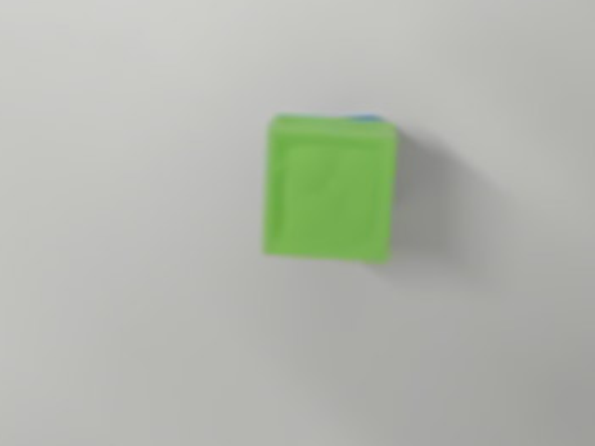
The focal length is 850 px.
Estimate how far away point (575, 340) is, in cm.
46.9
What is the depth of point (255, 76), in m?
0.435
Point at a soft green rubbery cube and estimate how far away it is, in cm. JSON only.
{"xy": [329, 164], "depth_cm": 35.6}
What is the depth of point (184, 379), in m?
0.473
